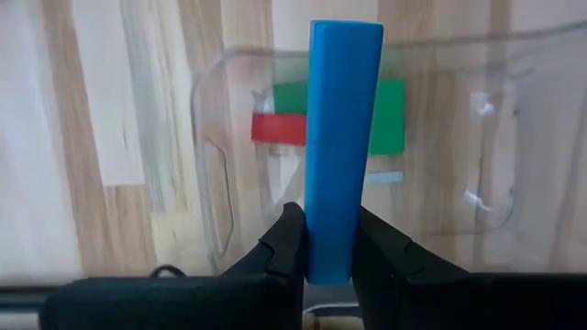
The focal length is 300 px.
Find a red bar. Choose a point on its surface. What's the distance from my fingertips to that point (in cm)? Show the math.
Where the fingertips would meet: at (324, 220), depth ≈ 11.0 cm
Red bar: at (278, 128), depth ≈ 24.8 cm
Ahead = object depth - fingertip depth = 24.8 - 11.0 = 13.8 cm
Right of the fingertips ≈ -2.5 cm
Down from the fingertips ≈ -5.2 cm
Straight-line distance = sqrt(ahead^2 + right^2 + down^2) = sqrt(13.8^2 + (-2.5)^2 + (-5.2)^2) = 15.0 cm
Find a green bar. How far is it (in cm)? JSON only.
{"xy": [390, 115], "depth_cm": 24.2}
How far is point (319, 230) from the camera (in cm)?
8.6
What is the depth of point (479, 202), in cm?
27.0
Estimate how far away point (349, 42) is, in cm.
6.6
